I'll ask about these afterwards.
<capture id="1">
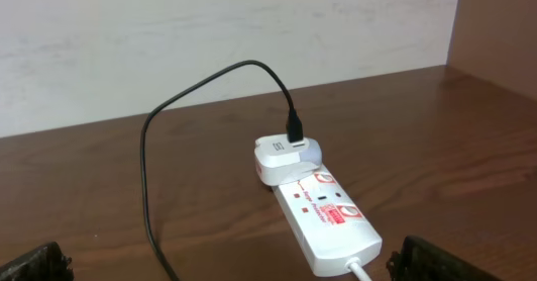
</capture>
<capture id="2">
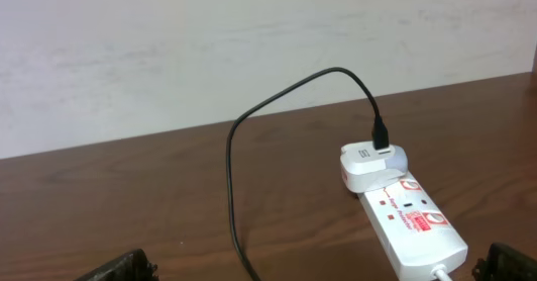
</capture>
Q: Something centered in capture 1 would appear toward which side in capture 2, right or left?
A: right
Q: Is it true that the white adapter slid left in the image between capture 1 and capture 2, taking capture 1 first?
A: no
